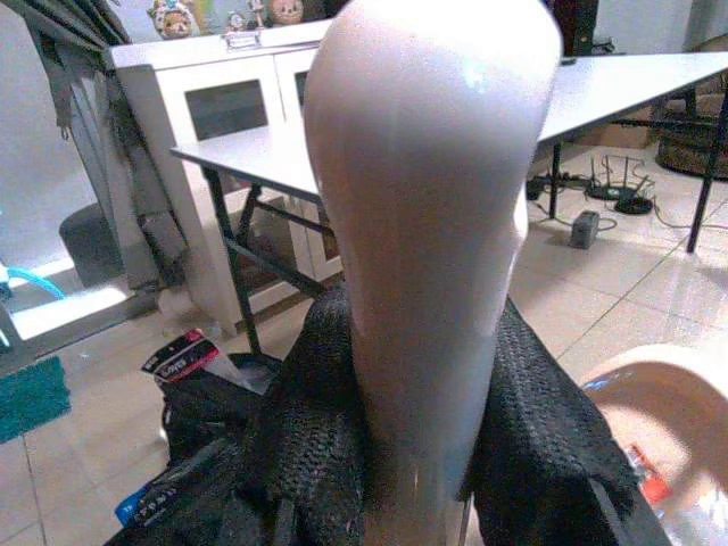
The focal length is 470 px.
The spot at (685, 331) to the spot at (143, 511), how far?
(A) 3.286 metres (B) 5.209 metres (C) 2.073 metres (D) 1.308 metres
(D) 1.308 metres
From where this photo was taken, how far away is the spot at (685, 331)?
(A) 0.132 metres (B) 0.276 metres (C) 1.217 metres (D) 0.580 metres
(C) 1.217 metres
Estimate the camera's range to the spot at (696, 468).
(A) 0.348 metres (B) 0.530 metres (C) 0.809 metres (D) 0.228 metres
(B) 0.530 metres
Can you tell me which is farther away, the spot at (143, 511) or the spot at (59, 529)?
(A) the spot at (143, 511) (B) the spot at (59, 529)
(B) the spot at (59, 529)
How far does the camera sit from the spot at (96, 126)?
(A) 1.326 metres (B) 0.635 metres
(A) 1.326 metres
